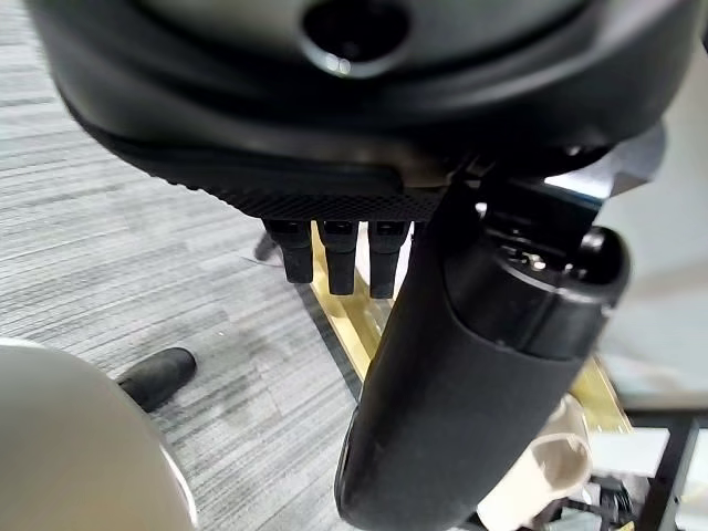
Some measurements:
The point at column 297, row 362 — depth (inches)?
25.5 inches.
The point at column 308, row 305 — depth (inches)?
27.0 inches.
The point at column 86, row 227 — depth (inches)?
21.4 inches.
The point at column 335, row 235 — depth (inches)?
5.2 inches.
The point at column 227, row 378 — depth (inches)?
23.0 inches.
